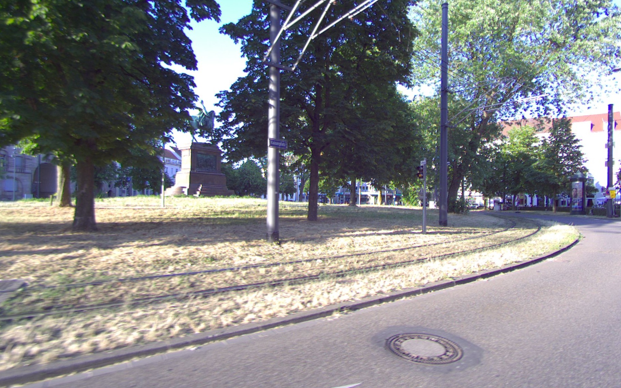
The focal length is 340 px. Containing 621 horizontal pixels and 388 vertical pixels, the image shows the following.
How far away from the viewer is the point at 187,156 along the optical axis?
1461 inches

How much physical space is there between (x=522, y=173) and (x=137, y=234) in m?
51.7

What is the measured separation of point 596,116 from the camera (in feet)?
246

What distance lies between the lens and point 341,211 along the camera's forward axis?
843 inches

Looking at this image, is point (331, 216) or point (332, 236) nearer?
point (332, 236)

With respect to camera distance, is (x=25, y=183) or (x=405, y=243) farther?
(x=25, y=183)

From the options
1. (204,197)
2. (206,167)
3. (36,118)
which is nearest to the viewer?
(36,118)

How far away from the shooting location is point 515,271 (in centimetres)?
742

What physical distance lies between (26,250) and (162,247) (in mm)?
2730

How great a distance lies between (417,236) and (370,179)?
4754mm

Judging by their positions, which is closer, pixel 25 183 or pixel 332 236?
pixel 332 236

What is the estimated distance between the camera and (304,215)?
18.1 meters

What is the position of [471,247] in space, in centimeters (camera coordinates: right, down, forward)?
(517, 166, 1080)

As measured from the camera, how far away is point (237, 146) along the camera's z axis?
1185 centimetres

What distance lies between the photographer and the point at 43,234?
930 centimetres

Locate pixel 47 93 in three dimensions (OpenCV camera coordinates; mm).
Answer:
(-7325, -2693, 9552)

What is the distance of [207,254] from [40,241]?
13.8 ft

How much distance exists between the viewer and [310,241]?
10388 mm

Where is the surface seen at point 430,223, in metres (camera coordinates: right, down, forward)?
(6.22, 1.45, 17.47)

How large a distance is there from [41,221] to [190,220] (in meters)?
4.73

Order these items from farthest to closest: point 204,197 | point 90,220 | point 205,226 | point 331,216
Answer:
point 204,197, point 331,216, point 205,226, point 90,220

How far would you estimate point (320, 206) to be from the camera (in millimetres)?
24685

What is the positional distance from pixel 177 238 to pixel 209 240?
34.1 inches
